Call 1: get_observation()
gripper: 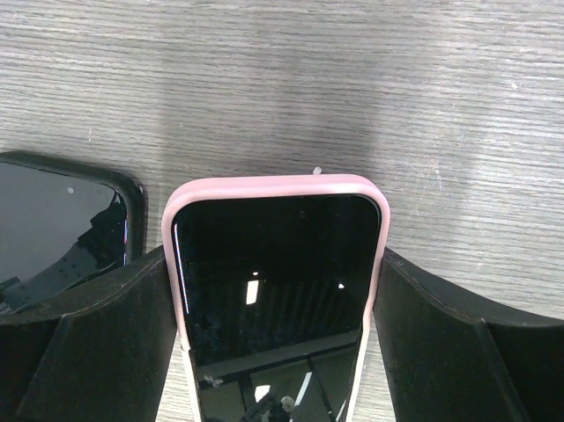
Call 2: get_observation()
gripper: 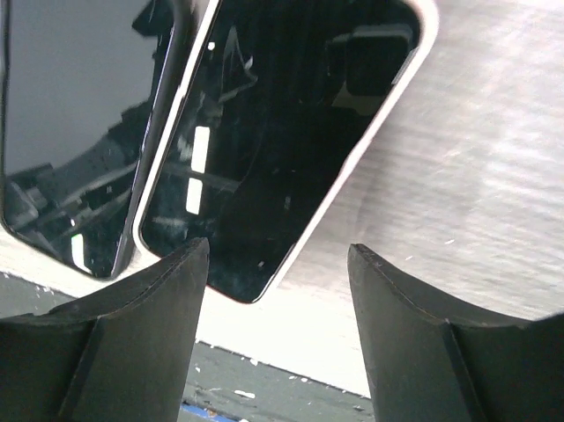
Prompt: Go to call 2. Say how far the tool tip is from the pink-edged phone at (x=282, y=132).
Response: Approximately 5.1 centimetres.

